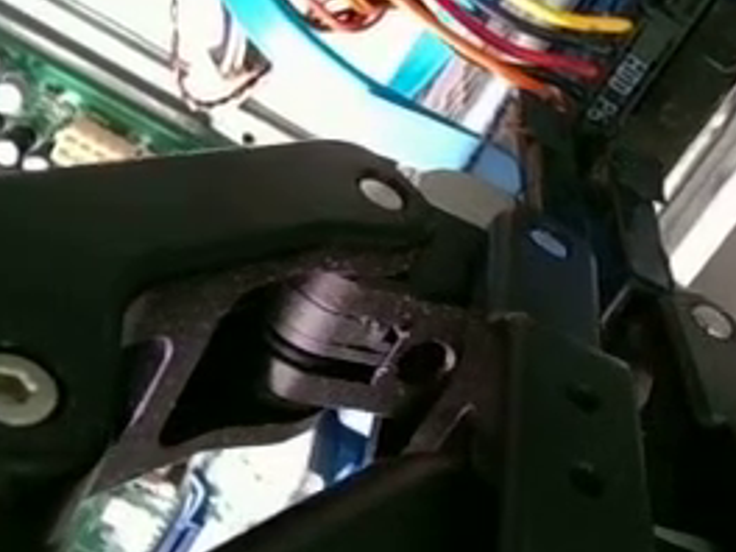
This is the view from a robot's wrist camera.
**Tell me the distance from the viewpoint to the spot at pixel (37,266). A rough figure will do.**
84 millimetres

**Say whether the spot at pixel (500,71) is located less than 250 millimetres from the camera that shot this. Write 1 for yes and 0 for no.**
1

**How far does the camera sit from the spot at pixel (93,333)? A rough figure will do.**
81 millimetres

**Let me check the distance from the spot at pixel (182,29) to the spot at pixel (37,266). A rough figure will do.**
237 millimetres

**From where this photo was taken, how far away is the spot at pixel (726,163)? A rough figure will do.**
164 millimetres

